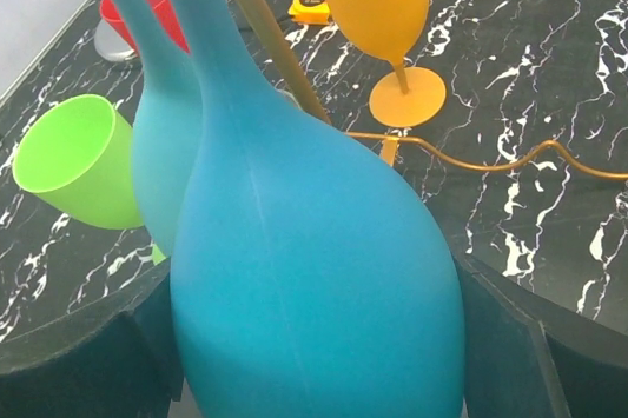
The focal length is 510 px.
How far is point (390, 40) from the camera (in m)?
0.397
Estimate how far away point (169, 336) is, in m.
0.111
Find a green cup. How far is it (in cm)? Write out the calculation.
Location: (72, 157)
Edge pixels: (66, 100), (80, 220)
Size in pixels = √((80 - 66)² + (220 - 100)²) = 121 px
True size ≈ 9.1 cm
Distance from the camera = focal length × true size / size in pixels = 510 × 9.1 / 121 = 38.4 cm
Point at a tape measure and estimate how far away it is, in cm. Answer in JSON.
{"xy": [308, 10], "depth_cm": 58.4}
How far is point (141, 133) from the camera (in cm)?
17.1
